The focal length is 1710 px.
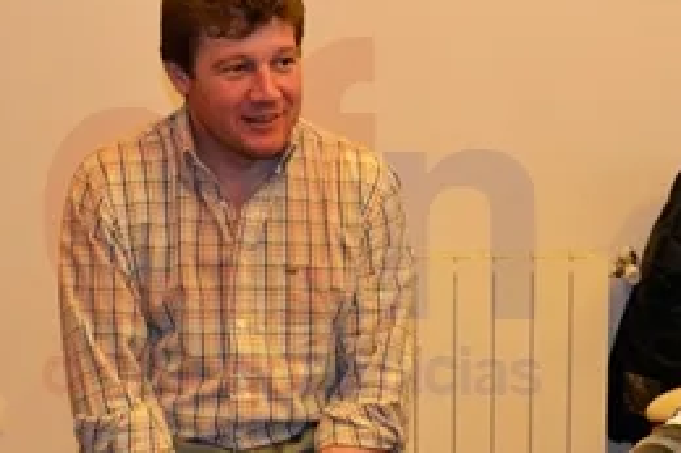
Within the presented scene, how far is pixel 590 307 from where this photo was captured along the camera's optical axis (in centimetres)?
362

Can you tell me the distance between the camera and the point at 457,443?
3643 millimetres

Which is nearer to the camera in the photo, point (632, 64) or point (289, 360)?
point (289, 360)

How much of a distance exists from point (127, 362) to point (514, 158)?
1371 millimetres

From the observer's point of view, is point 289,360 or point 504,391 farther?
point 504,391

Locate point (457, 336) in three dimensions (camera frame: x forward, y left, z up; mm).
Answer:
(3602, -245, -231)

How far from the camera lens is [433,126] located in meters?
3.62

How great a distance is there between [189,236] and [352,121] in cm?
111

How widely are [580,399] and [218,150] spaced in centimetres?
134

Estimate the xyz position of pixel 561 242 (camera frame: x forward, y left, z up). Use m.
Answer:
(3.65, -0.47, -0.03)

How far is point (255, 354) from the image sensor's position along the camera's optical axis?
2.53 meters

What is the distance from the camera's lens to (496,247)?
12.0ft

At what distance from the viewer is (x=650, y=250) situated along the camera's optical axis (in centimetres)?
346

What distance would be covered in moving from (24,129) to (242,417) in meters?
1.28

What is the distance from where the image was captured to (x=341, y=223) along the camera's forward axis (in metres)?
2.59

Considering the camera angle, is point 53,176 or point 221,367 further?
point 53,176

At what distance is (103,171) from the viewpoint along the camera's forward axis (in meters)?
2.55

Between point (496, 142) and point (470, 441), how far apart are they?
2.08 feet

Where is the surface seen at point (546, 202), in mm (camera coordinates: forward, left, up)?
(3642, -436, 50)

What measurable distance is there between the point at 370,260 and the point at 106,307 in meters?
0.40

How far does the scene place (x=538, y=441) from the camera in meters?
3.63
